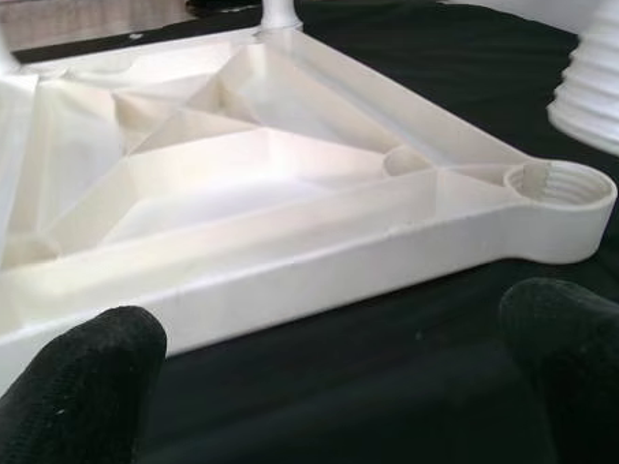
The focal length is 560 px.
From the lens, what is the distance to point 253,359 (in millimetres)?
254

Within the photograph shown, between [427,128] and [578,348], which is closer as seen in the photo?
[578,348]

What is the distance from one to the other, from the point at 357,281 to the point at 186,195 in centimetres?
14.8

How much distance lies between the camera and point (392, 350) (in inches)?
10.21

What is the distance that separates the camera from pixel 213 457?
0.736 feet

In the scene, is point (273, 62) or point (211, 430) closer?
point (211, 430)

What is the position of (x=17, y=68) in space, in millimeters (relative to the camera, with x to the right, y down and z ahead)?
(-314, -175, 593)

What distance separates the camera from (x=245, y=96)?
0.542 m

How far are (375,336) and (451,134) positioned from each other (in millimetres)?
146

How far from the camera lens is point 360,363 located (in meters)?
0.254

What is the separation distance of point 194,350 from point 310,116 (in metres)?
0.273

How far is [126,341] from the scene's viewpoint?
84 mm

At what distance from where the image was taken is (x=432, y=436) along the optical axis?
0.791 feet

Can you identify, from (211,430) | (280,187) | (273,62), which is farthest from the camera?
(273,62)

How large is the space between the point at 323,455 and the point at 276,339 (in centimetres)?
5.7

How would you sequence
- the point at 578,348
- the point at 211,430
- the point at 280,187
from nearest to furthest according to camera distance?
the point at 578,348 → the point at 211,430 → the point at 280,187

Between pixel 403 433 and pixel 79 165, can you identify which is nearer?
pixel 403 433

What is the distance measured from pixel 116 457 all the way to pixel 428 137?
324 millimetres

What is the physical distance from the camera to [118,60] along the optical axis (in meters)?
0.604

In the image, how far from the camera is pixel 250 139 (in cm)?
36.9

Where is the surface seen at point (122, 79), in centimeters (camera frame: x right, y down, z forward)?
(-20.2, -16.4, 59.9)

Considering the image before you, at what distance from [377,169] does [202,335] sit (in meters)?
0.159

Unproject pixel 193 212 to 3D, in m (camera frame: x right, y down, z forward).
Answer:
(-0.073, -0.012, 0.348)
